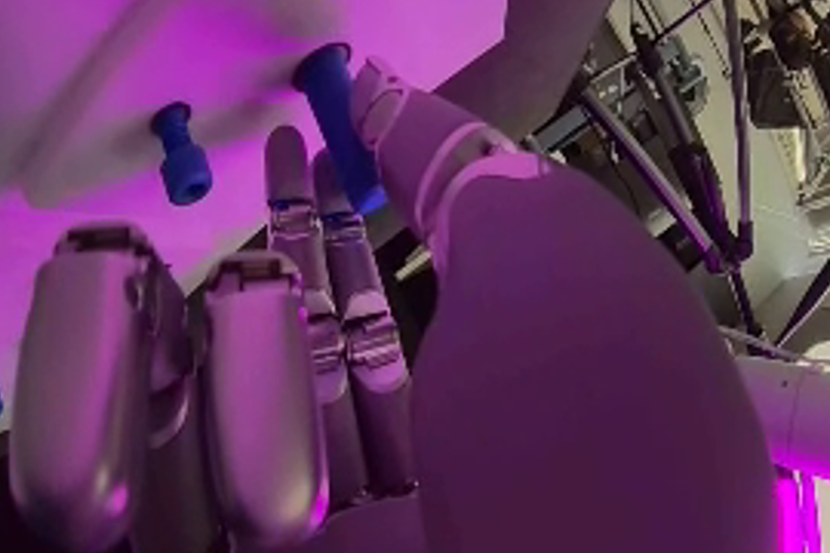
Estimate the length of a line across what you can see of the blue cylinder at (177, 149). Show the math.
Actual size ≈ 2.4 cm
Edges: (164, 110), (194, 200)
Apparent size = √((194 - 164)² + (200 - 110)²) = 95 px
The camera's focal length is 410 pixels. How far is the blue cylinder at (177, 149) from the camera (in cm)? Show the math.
Depth = focal length × actual size / apparent size = 410 × 2.4 / 95 = 10.4 cm
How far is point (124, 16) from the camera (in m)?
0.070
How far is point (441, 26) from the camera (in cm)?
18.0
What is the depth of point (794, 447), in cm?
31.9
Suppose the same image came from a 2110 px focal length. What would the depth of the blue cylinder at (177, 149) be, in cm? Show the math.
Depth = focal length × actual size / apparent size = 2110 × 2.4 / 95 = 53.3 cm
